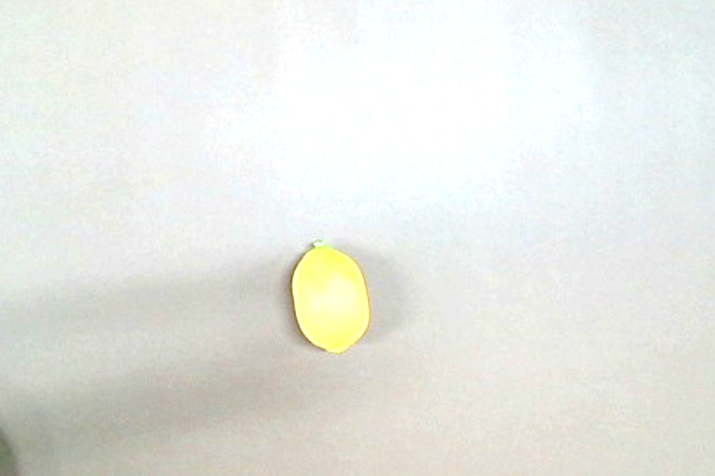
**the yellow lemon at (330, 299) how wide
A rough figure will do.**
approximately 0.06 meters

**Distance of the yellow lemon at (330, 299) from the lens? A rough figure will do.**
approximately 0.55 meters

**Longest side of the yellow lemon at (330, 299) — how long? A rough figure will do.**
approximately 0.09 meters

